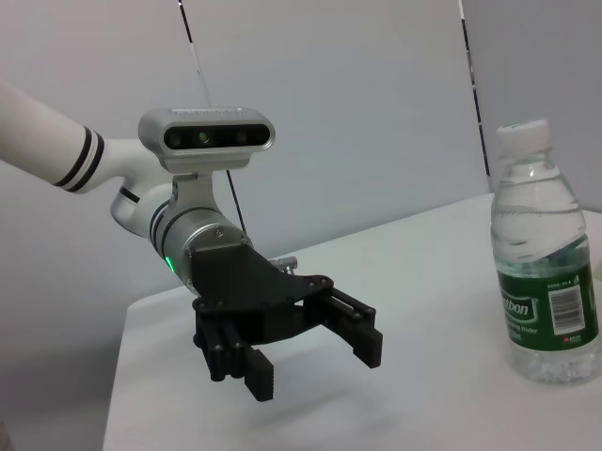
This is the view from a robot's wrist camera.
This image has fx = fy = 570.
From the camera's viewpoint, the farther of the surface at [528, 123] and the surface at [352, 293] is the surface at [352, 293].
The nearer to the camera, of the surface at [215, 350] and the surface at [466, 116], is the surface at [215, 350].
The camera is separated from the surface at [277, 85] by 83 centimetres.
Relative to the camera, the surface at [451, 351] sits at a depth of 47 centimetres.
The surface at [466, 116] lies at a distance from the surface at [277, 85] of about 30 centimetres.
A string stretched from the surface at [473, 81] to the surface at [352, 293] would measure 43 centimetres.
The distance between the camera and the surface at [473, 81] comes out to 88 centimetres.
